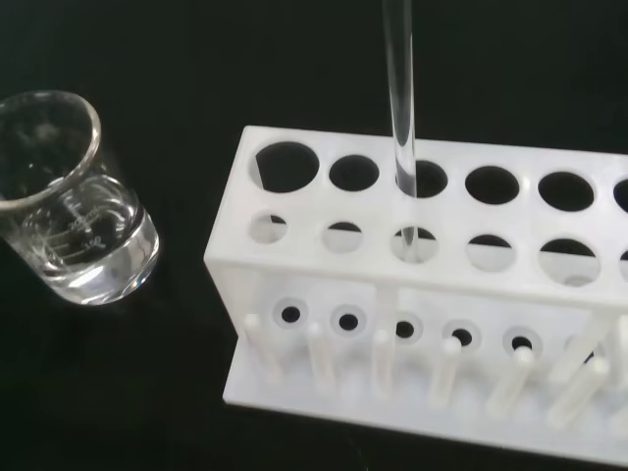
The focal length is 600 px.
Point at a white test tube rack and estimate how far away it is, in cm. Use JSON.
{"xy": [347, 323], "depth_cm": 31.0}
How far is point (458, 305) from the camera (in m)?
0.307
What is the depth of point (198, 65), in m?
0.427
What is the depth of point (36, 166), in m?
0.307
